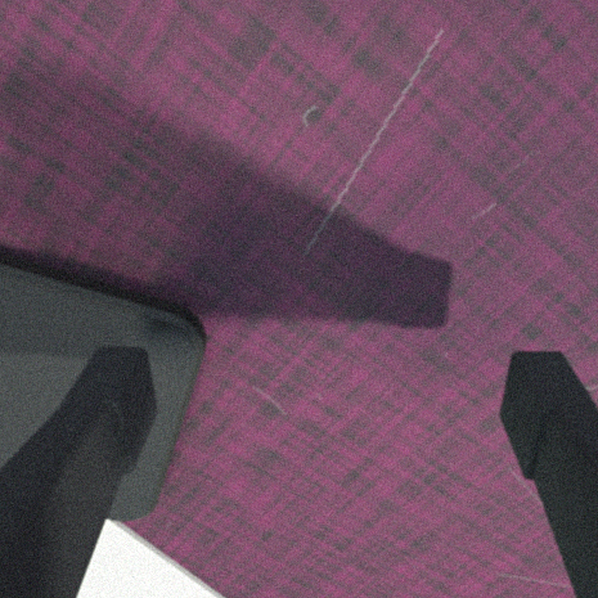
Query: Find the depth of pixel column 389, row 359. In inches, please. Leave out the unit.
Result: 5.7
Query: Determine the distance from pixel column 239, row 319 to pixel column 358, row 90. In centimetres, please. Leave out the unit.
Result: 6.3
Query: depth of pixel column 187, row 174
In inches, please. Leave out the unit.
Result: 4.8
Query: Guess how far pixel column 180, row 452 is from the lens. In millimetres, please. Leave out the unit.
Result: 162
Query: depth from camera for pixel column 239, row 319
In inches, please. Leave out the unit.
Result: 5.5
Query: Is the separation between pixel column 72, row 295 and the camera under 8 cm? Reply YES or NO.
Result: NO
